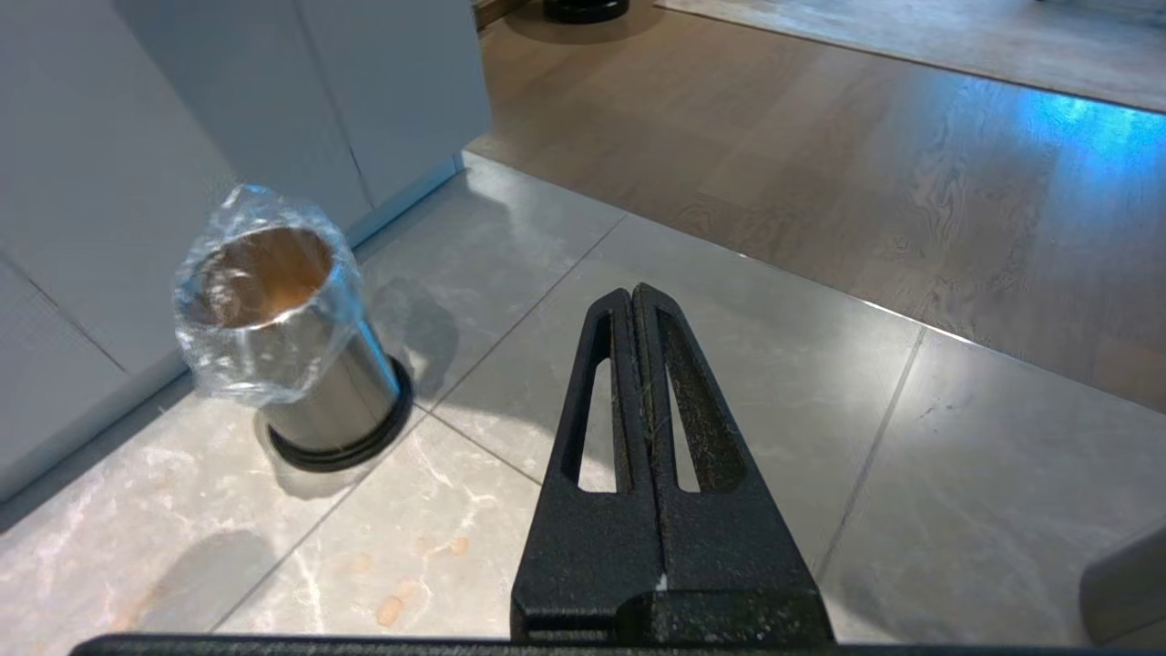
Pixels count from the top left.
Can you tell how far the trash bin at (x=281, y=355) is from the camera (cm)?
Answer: 67.6 cm
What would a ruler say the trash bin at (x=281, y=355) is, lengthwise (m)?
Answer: 0.369 m
